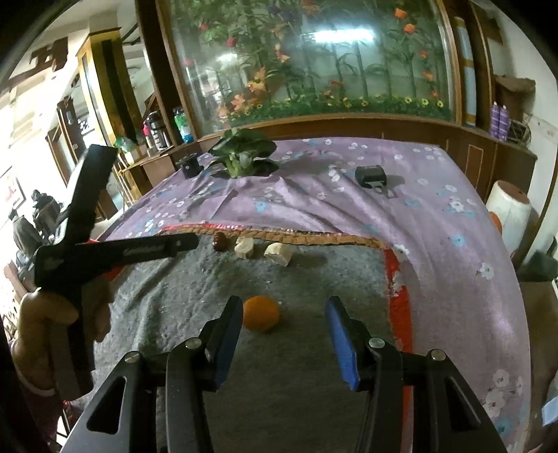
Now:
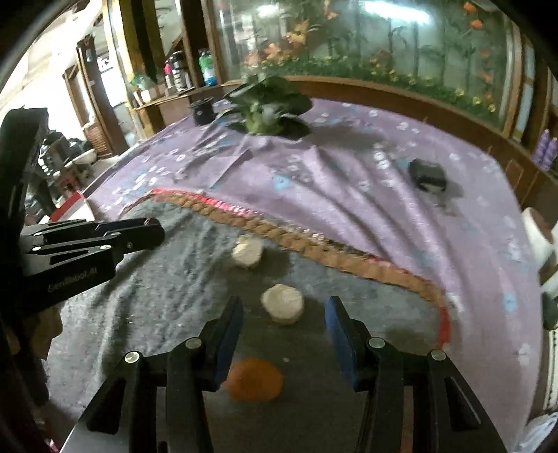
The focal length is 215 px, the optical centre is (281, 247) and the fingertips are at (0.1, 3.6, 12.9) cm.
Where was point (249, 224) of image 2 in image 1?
[243, 233]
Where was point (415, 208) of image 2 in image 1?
[362, 200]
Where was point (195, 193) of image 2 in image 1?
[199, 223]
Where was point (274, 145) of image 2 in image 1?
[252, 183]
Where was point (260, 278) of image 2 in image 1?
[255, 261]
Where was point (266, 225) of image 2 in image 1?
[254, 231]
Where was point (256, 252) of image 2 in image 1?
[250, 245]
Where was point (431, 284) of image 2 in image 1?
[376, 239]
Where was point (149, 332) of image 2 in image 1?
[178, 313]
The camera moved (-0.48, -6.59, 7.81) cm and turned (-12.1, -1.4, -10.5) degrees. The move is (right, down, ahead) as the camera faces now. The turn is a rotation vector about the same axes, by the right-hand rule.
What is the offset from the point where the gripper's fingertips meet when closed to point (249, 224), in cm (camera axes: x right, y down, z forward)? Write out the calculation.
In image 1: (243, 233)
Lens distortion: small
Without the rotation = (243, 233) rotated by (12.1, 1.4, 10.5) degrees = (255, 180)
Shift in y = 180 - 224 = -44 px
Pixels from centre = 180 - 247 = -67 px
Depth = (focal length · move down - pixels from centre · move ahead) / shift = (215 · (-6.59) - (-67) · 7.81) / (-44) = (-1416.85 - (-523.27)) / (-44) = -893.58 / (-44) = 20.3 cm
Right of the camera = (x - centre x) · depth / focal length = (249 - 281) · 20.3 / 215 = -3.0 cm
Down from the camera = (y - centre y) · depth / focal length = (224 - 247) · 20.3 / 215 = -2.2 cm
From the fingertips = (right, down, depth) - fingertips = (-3.0, -2.2, 20.3) - (0.1, 3.6, 12.9) = (-3.1, -5.8, 7.4) cm
Between the fingers? no
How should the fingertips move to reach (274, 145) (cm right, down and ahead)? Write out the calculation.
In image 1: (252, 183)
Lens distortion: too large to triangulate
Depth ≈ 30.4 cm
Right of the camera ≈ -1.1 cm
Down from the camera ≈ -15.7 cm
From the fingertips = (right, down, depth) - fingertips = (-1.1, -15.7, 30.4) - (0.1, 3.6, 12.9) = (-1.2, -19.3, 17.5) cm
Between the fingers? no
